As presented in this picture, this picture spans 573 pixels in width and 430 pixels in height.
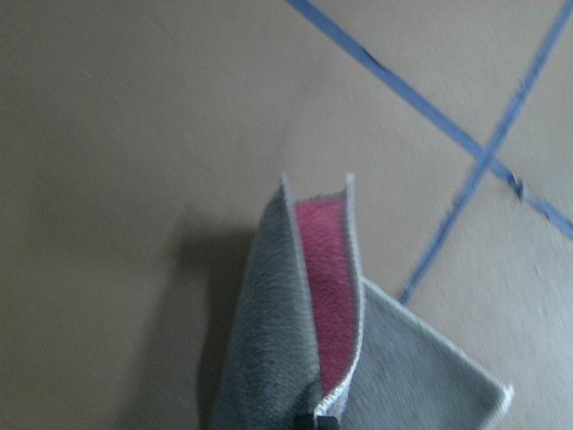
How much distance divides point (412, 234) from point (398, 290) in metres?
0.04

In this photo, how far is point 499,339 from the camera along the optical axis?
0.921 ft

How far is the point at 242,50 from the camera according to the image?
238mm

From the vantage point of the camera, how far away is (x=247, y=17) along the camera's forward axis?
24.0 centimetres

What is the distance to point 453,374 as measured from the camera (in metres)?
0.27

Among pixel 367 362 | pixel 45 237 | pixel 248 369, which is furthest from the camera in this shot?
pixel 367 362

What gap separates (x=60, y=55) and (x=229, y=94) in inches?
3.43

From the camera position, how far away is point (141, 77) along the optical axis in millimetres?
222

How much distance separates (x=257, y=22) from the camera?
24.1 cm

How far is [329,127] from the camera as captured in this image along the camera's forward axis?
0.25m

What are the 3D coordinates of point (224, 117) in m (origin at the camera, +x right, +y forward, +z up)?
(-0.035, 0.234, 0.056)

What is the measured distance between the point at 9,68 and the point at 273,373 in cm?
19.3

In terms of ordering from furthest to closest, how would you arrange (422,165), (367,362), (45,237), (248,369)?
(422,165) > (367,362) > (45,237) > (248,369)

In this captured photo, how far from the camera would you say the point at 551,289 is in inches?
11.64

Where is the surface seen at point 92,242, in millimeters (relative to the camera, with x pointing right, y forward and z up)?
(-99, 212, -13)

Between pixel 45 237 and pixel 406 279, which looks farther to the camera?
pixel 406 279

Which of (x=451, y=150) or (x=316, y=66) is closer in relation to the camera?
(x=316, y=66)

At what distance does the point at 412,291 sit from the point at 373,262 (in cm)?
3.2

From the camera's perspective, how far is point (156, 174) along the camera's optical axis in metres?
0.22

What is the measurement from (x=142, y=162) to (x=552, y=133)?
11.14 inches

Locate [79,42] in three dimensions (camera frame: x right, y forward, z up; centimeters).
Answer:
(-10.7, 21.4, 9.0)

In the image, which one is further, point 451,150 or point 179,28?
point 451,150

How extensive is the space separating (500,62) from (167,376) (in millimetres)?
295
